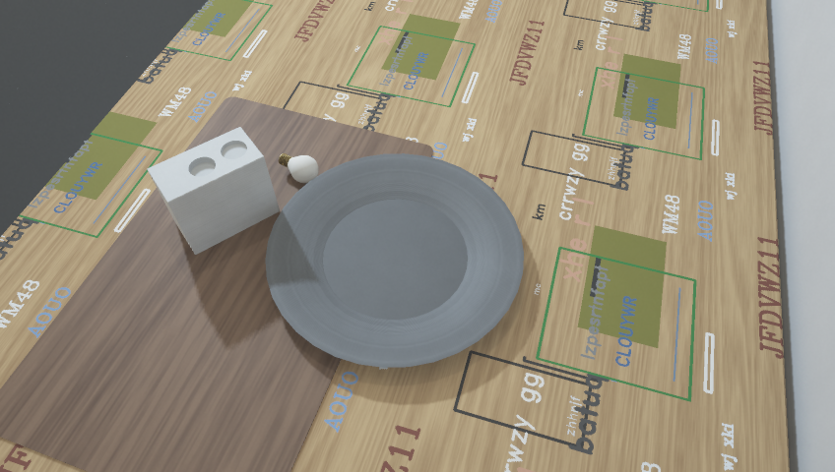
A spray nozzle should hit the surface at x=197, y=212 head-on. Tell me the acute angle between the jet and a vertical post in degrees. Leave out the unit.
90

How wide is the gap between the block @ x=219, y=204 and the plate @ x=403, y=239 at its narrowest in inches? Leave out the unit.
0.4

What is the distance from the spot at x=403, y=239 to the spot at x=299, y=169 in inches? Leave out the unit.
4.8

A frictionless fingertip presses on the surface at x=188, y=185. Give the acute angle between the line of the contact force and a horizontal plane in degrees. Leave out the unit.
89

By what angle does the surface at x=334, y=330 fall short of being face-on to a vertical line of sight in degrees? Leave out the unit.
13

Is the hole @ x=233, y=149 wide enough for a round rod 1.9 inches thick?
No.

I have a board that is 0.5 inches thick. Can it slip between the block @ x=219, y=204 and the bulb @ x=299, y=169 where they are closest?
Yes.

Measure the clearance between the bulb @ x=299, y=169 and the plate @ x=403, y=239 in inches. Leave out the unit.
0.2

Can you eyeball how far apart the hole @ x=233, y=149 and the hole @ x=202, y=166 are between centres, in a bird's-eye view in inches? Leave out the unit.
1.2

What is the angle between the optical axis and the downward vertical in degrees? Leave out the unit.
36

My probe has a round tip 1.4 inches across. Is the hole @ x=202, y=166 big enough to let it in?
No.

